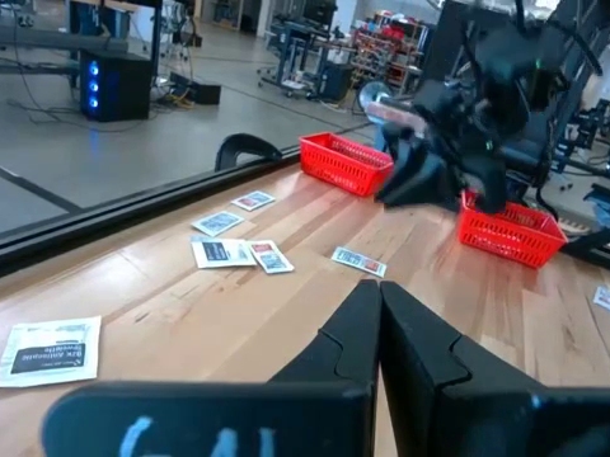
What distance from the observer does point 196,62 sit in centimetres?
411.9

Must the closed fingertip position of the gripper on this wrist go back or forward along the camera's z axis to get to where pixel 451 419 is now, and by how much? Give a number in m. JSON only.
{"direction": "back", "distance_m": 0.054}

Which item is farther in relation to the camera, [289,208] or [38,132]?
[38,132]

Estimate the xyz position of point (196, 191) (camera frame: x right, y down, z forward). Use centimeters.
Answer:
(-13.1, -4.6, 51.9)

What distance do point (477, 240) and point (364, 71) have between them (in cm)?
355.8

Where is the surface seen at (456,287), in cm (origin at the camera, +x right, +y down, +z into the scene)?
(17.6, 6.8, 46.0)

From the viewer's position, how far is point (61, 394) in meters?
0.25

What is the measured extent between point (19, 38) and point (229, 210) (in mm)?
3031

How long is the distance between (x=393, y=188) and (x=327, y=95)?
377.1 cm

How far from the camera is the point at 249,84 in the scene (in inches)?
180.21

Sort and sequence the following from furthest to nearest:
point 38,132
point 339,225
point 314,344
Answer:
1. point 38,132
2. point 339,225
3. point 314,344

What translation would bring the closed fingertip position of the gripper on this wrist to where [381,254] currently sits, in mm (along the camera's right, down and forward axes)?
(74, 12, 389)

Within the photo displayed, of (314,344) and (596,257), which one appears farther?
(596,257)

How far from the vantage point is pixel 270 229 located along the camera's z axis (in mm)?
495

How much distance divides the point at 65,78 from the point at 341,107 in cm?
236.1

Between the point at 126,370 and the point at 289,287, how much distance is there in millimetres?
161

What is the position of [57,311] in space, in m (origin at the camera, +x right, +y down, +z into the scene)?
(-0.176, 0.060, 0.311)

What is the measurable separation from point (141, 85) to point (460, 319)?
10.502ft

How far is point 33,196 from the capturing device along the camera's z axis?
191.9 centimetres

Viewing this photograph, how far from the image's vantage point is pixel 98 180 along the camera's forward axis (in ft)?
7.08

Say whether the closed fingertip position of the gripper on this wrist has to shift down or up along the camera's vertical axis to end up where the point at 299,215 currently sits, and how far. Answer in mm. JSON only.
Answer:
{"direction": "up", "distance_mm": 38}

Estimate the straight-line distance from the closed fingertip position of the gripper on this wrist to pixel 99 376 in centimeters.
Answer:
23.0

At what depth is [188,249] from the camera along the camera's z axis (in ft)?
1.37

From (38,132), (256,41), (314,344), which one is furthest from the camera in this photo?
(256,41)

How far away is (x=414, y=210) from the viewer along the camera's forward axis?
0.66 meters

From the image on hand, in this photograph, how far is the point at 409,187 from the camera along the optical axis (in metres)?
0.43
